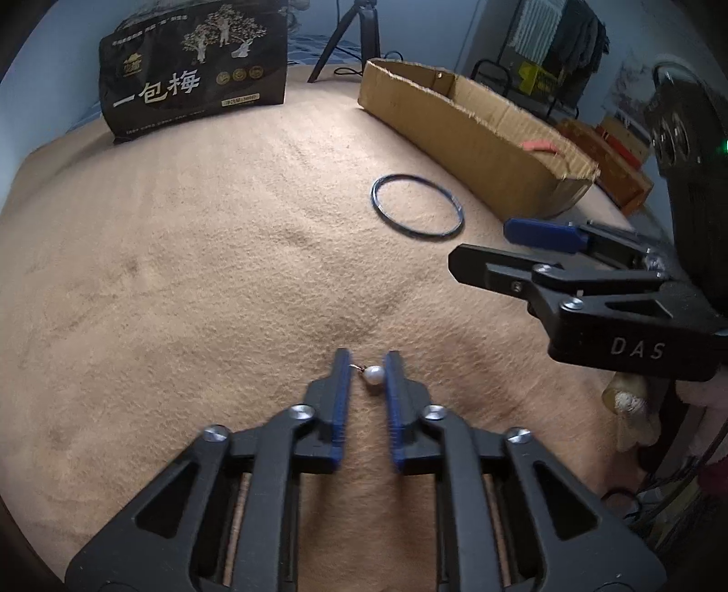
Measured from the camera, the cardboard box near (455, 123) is 0.191m away.
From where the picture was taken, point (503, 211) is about 0.199m away.
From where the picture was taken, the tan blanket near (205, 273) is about 0.134m away.
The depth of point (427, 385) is 0.123m.
